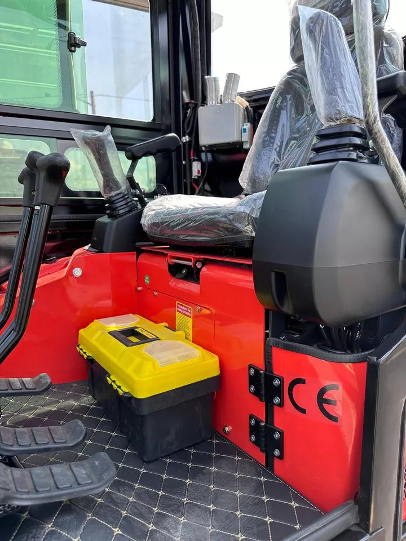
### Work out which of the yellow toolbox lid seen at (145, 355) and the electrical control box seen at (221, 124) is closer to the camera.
the yellow toolbox lid

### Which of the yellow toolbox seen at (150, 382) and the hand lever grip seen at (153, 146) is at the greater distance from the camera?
the hand lever grip

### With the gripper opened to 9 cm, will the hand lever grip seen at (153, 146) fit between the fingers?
yes

